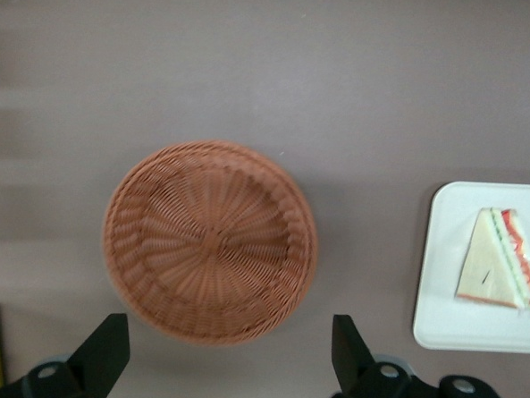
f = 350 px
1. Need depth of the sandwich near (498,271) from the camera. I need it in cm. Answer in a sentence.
The camera is separated from the sandwich near (498,271) by 52.8cm.
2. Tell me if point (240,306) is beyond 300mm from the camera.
yep
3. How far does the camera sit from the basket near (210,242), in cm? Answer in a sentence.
The basket near (210,242) lies at roughly 51.5cm from the camera.
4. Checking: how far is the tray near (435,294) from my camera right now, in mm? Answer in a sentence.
The tray near (435,294) lies at roughly 535mm from the camera.
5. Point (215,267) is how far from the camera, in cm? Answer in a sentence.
The z-distance from the camera to point (215,267) is 52.2cm.
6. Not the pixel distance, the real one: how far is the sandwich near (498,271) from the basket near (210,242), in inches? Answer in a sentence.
Going straight from the sandwich near (498,271) to the basket near (210,242) covers 17.3in.
